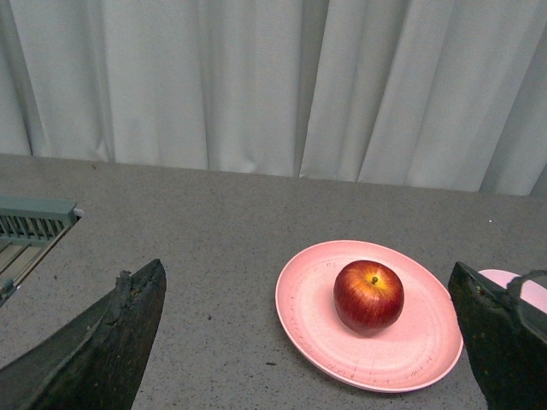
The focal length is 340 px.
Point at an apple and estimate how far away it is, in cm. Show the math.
Position in the image: (369, 292)
Edges: (351, 262), (384, 328)
Size in pixels = sqrt((384 - 351)^2 + (328 - 262)^2) = 74 px
Physical size: about 8.0 cm
Depth = focal length * physical size / size in pixels = 340 * 8.0 / 74 = 36.8 cm
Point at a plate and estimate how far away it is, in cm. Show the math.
Position in the image: (408, 356)
Edges: (281, 272), (457, 360)
Size in pixels = sqrt((457 - 281)^2 + (360 - 272)^2) = 197 px
Physical size: about 22.1 cm
Depth = focal length * physical size / size in pixels = 340 * 22.1 / 197 = 38.1 cm
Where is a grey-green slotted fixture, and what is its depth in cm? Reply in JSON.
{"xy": [32, 222], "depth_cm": 58.8}
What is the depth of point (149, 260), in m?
0.496
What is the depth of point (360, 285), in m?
0.376
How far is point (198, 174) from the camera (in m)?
0.718
